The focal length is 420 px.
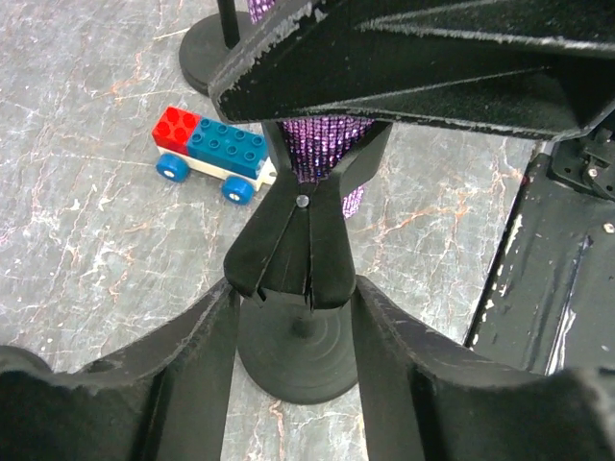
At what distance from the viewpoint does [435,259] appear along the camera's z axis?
14.23 inches

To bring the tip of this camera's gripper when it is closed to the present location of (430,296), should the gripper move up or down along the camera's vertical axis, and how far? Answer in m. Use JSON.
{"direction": "down", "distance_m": 0.036}

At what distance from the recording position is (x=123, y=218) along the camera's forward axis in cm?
36.2

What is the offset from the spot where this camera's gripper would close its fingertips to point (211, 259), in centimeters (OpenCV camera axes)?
(-7.7, 0.6, 20.2)

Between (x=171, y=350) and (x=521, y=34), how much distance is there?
0.280 ft

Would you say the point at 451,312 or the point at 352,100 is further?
the point at 451,312

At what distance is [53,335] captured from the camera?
0.32 m

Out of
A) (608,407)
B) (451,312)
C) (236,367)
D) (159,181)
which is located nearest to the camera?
(608,407)

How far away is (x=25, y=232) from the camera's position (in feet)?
1.16

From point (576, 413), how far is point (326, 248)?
0.09 metres

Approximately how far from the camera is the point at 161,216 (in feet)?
1.20

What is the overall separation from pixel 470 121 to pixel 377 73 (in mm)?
23

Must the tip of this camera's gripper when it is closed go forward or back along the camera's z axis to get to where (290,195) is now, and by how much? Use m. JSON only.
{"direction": "back", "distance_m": 0.022}

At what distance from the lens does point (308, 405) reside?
0.31 m

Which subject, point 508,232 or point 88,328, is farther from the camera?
point 508,232

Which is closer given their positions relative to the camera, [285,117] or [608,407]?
[608,407]

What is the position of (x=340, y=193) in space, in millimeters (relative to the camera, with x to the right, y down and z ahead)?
(10, -11, 127)

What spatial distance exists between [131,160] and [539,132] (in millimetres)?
369

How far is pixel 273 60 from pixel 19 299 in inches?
13.83

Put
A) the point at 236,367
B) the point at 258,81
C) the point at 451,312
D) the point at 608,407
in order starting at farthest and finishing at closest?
1. the point at 451,312
2. the point at 236,367
3. the point at 258,81
4. the point at 608,407

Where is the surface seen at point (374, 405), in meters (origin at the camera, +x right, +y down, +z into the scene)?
(0.017, 0.044, 0.103)

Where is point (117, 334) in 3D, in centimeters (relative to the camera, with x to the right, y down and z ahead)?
(-15.0, 8.2, 32.3)

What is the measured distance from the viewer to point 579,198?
39.1 cm

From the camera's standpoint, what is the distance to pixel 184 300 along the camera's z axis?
1.104 ft

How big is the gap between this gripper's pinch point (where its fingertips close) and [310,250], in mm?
32

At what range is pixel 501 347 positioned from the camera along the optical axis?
332 millimetres

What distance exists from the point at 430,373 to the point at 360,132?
78mm
